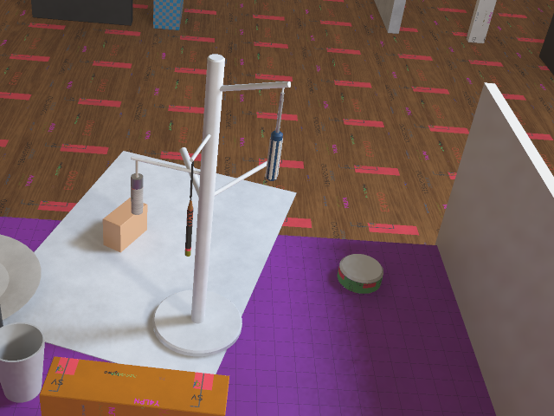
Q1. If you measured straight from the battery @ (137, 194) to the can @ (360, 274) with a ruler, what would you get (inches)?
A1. 19.4 in.

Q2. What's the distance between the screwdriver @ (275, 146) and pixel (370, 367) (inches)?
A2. 18.0 in.

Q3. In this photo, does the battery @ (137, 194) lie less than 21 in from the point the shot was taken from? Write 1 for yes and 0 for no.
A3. 0

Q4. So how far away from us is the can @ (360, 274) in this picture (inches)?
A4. 54.7 in.

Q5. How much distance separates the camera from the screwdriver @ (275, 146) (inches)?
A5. 39.5 in.

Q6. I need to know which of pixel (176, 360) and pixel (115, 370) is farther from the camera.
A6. Pixel (176, 360).

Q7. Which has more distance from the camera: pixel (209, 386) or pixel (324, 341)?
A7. Pixel (324, 341).

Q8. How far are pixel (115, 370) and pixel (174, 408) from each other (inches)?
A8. 3.2 in.

